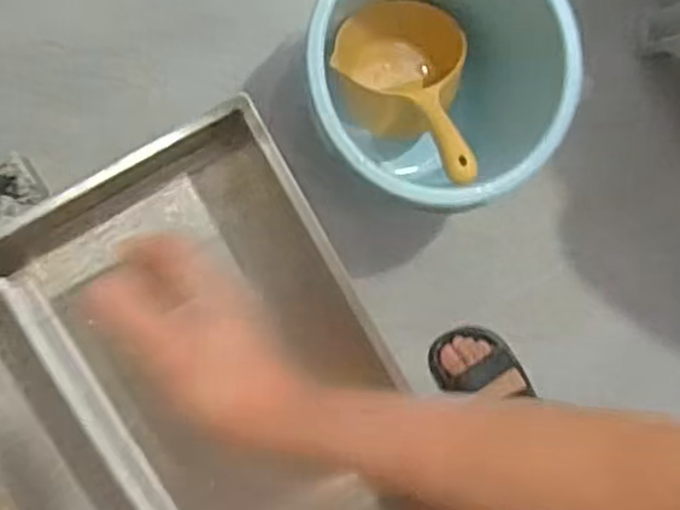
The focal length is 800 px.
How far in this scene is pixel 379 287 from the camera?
1.217 m

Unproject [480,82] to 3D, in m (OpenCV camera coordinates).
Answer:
(0.204, -0.249, 1.156)

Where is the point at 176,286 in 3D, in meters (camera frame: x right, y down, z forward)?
(-0.224, 0.044, 1.099)

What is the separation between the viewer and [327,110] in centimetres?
89.5

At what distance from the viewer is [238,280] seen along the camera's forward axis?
1.121 meters

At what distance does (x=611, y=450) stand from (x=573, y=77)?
2.150 feet

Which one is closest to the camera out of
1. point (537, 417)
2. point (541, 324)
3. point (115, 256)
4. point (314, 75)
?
point (537, 417)

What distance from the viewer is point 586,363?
132.9cm

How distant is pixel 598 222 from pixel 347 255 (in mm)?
418

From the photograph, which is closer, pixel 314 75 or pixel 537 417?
pixel 537 417

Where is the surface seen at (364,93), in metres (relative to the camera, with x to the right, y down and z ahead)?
(0.034, -0.213, 1.056)

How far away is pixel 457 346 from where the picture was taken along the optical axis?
120.8 centimetres

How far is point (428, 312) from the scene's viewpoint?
124.1 cm

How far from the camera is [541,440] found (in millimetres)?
392

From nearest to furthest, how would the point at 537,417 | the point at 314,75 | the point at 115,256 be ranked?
1. the point at 537,417
2. the point at 314,75
3. the point at 115,256

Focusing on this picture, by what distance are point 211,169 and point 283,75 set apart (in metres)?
0.173

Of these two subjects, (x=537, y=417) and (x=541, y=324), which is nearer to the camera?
(x=537, y=417)

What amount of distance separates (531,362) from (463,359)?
17.0 cm

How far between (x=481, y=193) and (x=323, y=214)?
11.29 inches

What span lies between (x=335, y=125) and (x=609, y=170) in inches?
22.02

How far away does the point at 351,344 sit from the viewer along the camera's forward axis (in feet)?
3.726

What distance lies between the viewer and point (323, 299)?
3.771 feet
